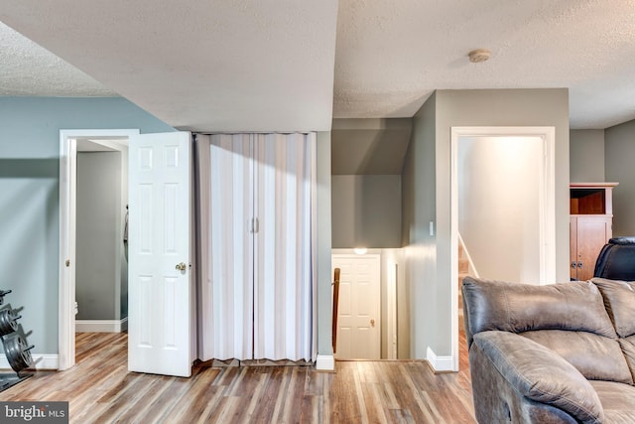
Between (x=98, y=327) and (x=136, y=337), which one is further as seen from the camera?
(x=98, y=327)

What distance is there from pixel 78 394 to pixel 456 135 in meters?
3.76

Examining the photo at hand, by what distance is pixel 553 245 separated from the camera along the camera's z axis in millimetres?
3104

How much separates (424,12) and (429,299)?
246cm

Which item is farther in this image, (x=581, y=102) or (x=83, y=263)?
(x=83, y=263)

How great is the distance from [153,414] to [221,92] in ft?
7.34

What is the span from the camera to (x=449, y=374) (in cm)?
310

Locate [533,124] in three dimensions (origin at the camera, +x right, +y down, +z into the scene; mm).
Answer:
(1898, -768, 3145)

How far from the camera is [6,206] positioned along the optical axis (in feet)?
10.9

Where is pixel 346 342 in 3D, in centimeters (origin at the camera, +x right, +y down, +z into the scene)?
(49, 217, 597)

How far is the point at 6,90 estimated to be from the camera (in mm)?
3164

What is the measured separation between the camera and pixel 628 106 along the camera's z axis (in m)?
3.65

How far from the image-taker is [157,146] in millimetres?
3152

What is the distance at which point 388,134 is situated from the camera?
420cm

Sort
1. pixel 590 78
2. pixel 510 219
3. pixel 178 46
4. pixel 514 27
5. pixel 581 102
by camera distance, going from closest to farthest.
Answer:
pixel 178 46
pixel 514 27
pixel 590 78
pixel 581 102
pixel 510 219

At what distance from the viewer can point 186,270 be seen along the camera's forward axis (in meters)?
3.09

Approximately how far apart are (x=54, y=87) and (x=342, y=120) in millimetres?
2794

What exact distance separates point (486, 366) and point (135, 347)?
2.83 meters

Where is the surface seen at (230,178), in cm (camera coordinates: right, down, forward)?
(-81, -31, 332)

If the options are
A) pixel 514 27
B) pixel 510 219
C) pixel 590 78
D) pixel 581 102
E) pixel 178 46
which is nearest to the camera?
pixel 178 46

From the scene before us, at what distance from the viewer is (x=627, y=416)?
1.49 m

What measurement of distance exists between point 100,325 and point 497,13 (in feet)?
16.5

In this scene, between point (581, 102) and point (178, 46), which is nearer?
point (178, 46)
